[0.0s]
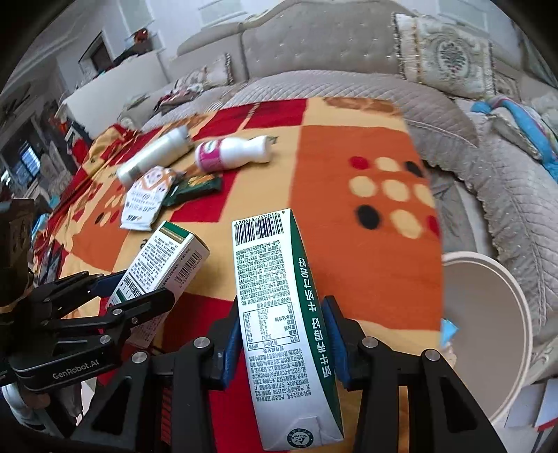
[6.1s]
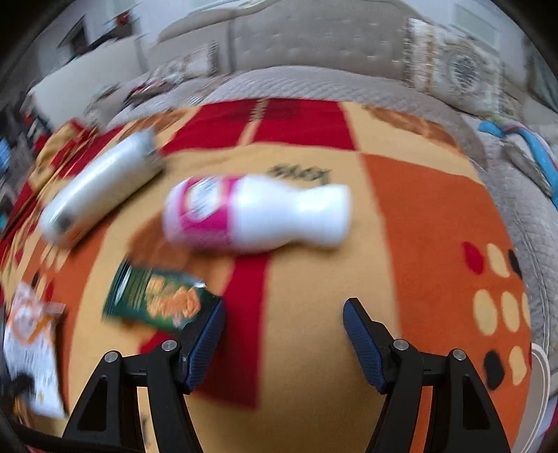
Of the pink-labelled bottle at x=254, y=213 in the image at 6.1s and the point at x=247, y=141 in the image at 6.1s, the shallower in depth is the pink-labelled bottle at x=254, y=213 in the image at 6.1s.
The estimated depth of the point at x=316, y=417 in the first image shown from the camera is 6 cm.
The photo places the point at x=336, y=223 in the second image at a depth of 12 cm.
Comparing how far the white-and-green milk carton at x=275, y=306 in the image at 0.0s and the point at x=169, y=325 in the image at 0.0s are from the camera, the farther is the point at x=169, y=325 in the image at 0.0s.
